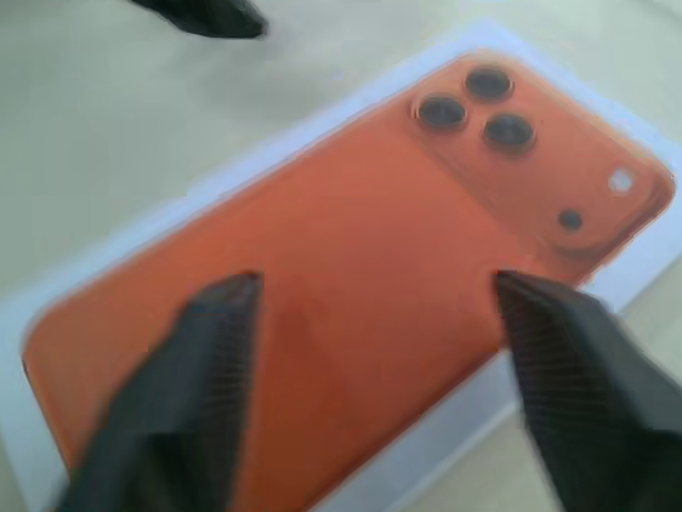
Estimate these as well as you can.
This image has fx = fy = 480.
Input: Which of the point at (33,391) and the point at (654,242) is the camera farther from?
Output: the point at (654,242)
Input: Is the point at (465,158) in excess of 3 inches from the lens? Answer yes or no.
Output: yes
Input: Tell me the distance from the viewpoint to the point at (307,149).
Output: about 5.9 inches
